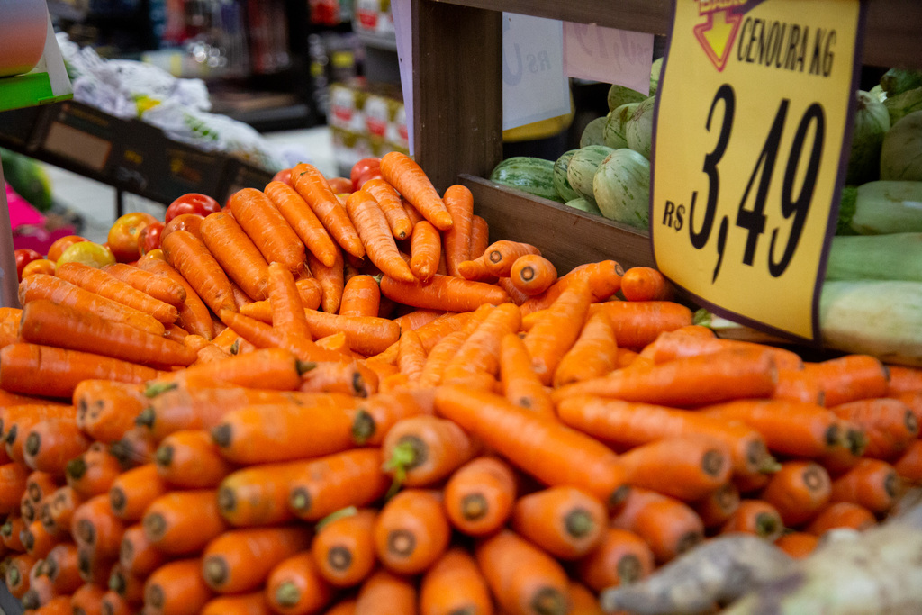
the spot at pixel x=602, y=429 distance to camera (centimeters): 79.2
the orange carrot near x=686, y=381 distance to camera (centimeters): 80.5
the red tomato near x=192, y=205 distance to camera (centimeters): 129.7
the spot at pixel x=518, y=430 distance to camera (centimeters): 77.3
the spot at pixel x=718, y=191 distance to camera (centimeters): 86.5
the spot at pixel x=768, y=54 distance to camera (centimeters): 81.9
